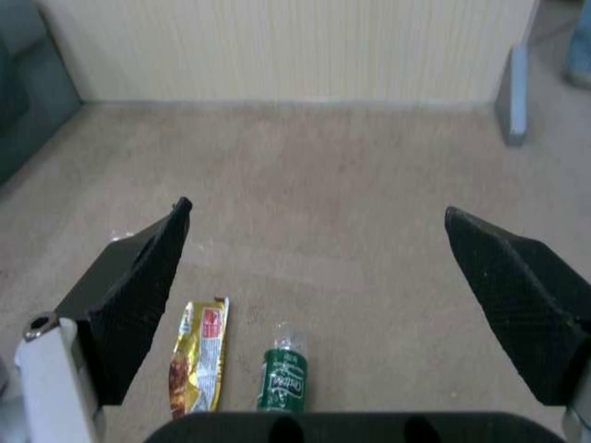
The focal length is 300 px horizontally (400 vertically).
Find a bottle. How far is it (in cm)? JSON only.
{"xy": [284, 371], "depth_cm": 36.4}
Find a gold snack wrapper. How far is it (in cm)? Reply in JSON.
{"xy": [197, 357], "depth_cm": 43.5}
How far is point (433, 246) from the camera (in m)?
0.529
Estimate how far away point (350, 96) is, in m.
0.821
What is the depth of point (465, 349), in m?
0.420
